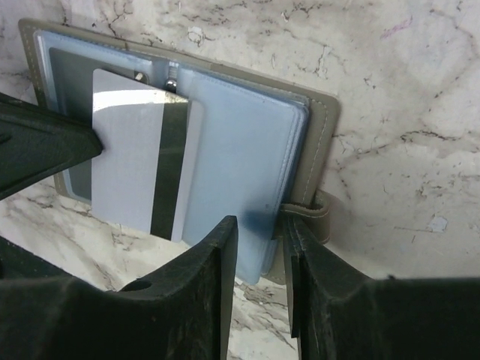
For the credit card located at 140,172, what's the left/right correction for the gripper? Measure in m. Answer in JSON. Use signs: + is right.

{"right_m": -0.062}

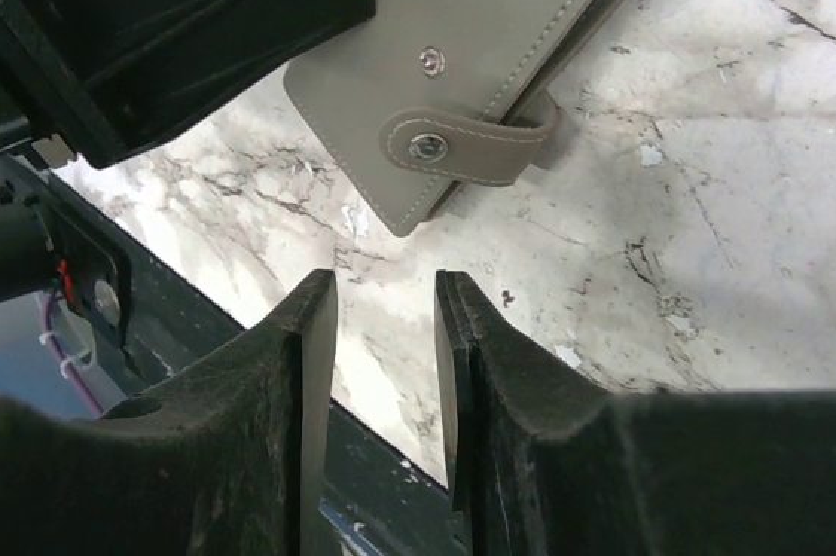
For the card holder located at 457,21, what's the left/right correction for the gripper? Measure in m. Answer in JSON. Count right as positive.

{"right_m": 0.018}

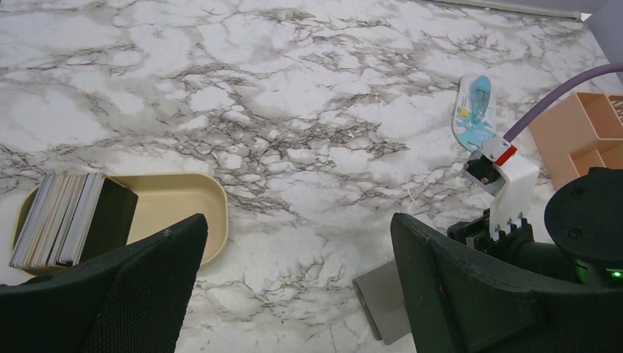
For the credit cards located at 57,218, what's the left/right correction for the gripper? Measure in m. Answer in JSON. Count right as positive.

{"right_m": -0.224}

